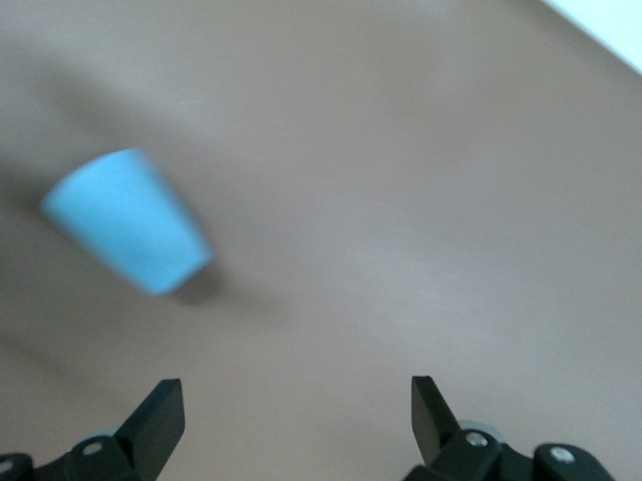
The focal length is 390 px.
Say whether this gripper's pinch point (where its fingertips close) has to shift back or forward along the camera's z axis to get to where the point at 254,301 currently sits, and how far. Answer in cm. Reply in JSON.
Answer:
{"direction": "forward", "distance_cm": 19.4}

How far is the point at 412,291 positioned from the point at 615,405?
10.17 inches

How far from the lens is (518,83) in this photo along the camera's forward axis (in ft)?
1.264

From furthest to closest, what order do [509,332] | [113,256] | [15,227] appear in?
1. [509,332]
2. [15,227]
3. [113,256]

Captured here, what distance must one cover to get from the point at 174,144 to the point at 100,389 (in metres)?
0.227

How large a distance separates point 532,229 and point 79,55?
453 millimetres

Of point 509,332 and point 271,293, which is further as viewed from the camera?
point 509,332

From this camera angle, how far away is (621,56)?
397mm

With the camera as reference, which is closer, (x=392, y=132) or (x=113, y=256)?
(x=113, y=256)

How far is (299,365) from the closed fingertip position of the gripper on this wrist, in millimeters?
209

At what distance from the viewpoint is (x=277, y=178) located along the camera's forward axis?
0.358 metres

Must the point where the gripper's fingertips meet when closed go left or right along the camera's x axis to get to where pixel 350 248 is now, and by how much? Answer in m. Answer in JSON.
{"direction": "right", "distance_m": 0.036}

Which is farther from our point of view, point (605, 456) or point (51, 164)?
point (605, 456)

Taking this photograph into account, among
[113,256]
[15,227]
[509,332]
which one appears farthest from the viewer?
[509,332]

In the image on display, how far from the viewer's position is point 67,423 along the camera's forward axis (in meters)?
0.338

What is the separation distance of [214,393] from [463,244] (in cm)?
27.7

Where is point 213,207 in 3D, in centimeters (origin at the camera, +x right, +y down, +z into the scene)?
(-10.0, -3.1, 35.1)

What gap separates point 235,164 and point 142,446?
272 millimetres

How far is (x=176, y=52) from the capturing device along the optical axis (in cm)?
34.3

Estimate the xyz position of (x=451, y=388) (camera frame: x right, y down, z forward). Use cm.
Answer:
(12.8, 14.6, 38.5)

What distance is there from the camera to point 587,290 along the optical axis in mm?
402

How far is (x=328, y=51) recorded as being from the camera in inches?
14.18

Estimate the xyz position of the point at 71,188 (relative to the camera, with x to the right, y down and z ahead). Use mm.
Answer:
(-194, -41, 297)

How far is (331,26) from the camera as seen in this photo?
36.0 cm

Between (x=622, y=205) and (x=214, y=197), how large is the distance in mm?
416

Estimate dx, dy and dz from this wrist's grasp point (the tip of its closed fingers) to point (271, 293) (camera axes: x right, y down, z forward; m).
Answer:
(-0.038, -0.012, 0.196)

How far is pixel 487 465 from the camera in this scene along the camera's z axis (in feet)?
0.308
